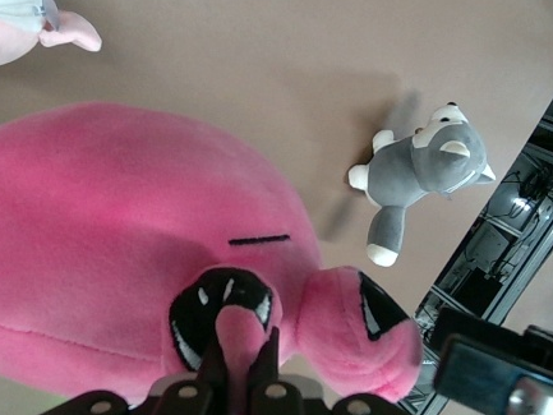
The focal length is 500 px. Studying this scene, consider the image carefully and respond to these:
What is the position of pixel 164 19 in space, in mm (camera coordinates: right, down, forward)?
(-115, -192, 495)

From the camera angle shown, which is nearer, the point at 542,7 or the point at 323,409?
the point at 323,409

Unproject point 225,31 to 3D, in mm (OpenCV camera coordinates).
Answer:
(-57, -196, 542)

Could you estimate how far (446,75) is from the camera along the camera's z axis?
0.821 meters

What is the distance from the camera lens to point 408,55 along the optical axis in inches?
29.17

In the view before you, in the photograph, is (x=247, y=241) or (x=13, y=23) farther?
(x=13, y=23)

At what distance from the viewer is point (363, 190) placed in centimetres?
83.8

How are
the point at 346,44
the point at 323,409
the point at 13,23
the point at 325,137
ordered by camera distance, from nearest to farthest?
the point at 323,409
the point at 13,23
the point at 346,44
the point at 325,137

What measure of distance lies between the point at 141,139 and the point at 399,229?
61.9cm

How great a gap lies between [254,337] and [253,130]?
0.512 metres

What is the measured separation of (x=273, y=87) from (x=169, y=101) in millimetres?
143

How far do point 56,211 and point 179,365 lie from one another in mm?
74

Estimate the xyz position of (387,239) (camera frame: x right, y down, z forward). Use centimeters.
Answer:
(16.8, 4.8, 75.1)

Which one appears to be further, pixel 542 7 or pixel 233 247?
pixel 542 7

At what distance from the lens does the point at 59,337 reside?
0.170 meters

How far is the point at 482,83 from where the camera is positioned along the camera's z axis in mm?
900

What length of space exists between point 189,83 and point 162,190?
0.390 metres

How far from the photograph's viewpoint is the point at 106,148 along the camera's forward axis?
0.620ft

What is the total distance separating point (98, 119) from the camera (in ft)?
0.655

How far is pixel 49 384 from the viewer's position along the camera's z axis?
0.177 m

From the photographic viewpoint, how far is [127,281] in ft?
0.582

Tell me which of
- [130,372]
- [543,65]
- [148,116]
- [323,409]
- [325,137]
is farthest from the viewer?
[543,65]

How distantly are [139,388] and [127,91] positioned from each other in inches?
15.62
